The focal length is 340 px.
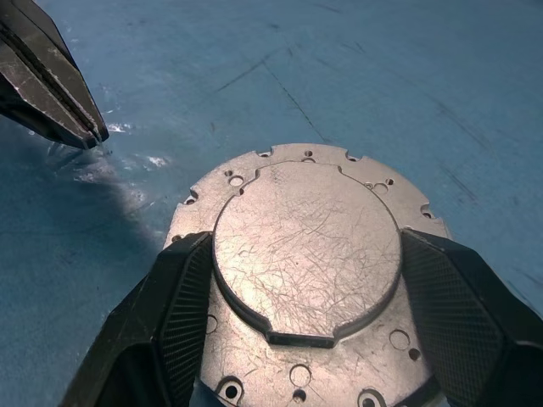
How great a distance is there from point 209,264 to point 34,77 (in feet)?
0.241

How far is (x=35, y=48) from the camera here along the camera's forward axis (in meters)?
0.097

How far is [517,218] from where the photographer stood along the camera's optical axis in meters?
0.156

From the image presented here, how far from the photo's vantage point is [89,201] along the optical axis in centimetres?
15.1

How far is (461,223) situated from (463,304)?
9.8cm

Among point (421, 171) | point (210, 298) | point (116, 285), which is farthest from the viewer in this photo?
point (421, 171)

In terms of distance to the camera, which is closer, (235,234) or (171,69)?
(235,234)

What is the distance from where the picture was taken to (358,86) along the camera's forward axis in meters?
0.213

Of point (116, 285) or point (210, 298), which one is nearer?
point (210, 298)

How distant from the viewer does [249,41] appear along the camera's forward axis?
24.1 cm

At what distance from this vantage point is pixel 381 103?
8.00 inches

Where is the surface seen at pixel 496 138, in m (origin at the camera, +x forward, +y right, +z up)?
(0.189, 0.131, 0.038)

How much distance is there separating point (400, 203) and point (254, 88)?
13.0 cm

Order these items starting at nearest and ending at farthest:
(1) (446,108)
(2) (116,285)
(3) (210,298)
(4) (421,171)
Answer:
(3) (210,298) → (2) (116,285) → (4) (421,171) → (1) (446,108)

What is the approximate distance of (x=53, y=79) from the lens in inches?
3.78

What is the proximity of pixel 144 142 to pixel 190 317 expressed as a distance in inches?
4.86

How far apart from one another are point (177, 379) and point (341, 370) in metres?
0.039

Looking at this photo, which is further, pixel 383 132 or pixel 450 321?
pixel 383 132

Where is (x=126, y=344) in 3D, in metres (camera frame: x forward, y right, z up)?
(0.058, -0.024, -0.024)

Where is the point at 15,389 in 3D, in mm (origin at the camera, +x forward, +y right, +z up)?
(107, -80, -59)

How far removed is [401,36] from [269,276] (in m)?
0.246

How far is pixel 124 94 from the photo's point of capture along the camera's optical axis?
198 mm

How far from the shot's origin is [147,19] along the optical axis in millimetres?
254
